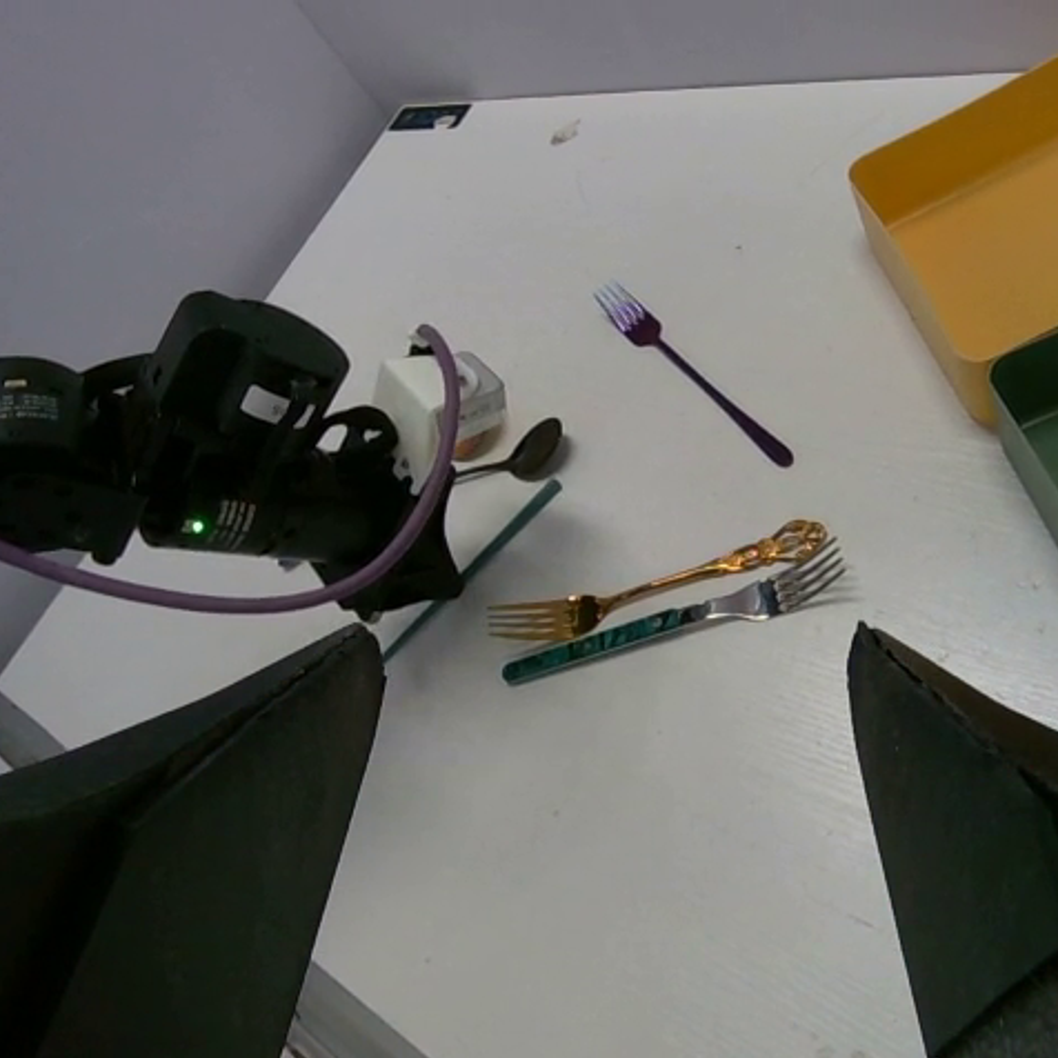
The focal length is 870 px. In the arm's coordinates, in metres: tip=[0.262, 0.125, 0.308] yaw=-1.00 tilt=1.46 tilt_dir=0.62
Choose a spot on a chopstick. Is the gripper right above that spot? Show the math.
Chopstick: at (474, 567)
Going straight down, the gripper lands at: (910, 918)
Gap right in the picture ≈ -0.249 m
Gap up in the picture ≈ 0.232 m
Picture right, in the arm's axes = (cos(yaw), sin(yaw)) = (cos(-1.00), sin(-1.00)) = (0.540, -0.841)
Picture up, in the arm's axes = (-sin(yaw), cos(yaw)) = (0.841, 0.540)
Move = gap right × picture right + gap up × picture up = -0.249 × (0.540, -0.841) + 0.232 × (0.841, 0.540) = (0.061, 0.335) m
Goal = tip + move = (0.262, 0.125) + (0.061, 0.335) = (0.323, 0.460) m
Distance to move = √(0.061² + 0.335²) = 0.341 m
Lined up (within 0.02 m)? 0.341 ≥ 0.02, so no
